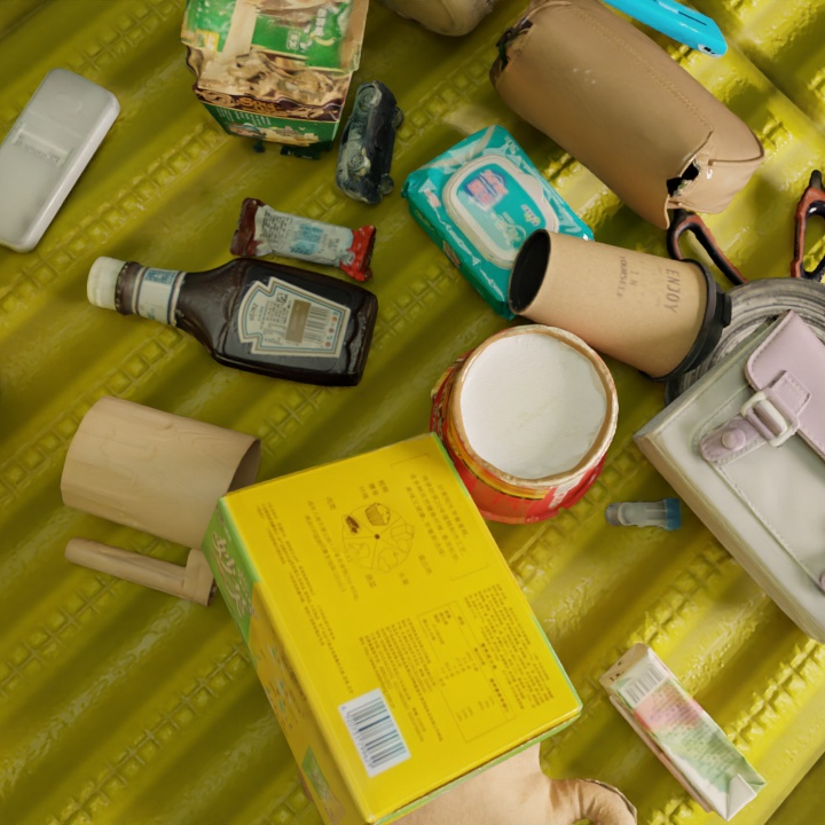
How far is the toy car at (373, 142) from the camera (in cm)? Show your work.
Edge pixels: (378, 80), (361, 202)
Physical size across the view ~ 9.1 cm
Apparent size = sqrt((378 - 361)**2 + (202 - 80)**2) = 123 px
Focal length ~ 1050 px
Depth = focal length * physical size / apparent size = 1050 * 9.1 / 123 = 77.7 cm
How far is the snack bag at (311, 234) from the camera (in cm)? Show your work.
Edge pixels: (238, 225), (371, 254)
Physical size across the view ~ 10.0 cm
Apparent size = sqrt((371 - 238)**2 + (254 - 225)**2) = 136 px
Depth = focal length * physical size / apparent size = 1050 * 10.0 / 136 = 77.2 cm
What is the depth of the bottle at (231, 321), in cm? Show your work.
Edge pixels: (88, 275), (370, 343)
Physical size across the view ~ 20.5 cm
Apparent size = sqrt((370 - 88)**2 + (343 - 275)**2) = 290 px
Depth = focal length * physical size / apparent size = 1050 * 20.5 / 290 = 74.2 cm
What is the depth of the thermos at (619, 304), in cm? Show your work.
Edge pixels: (521, 246), (719, 338)
Physical size across the view ~ 15.3 cm
Apparent size = sqrt((719 - 521)**2 + (338 - 246)**2) = 218 px
Depth = focal length * physical size / apparent size = 1050 * 15.3 / 218 = 73.7 cm
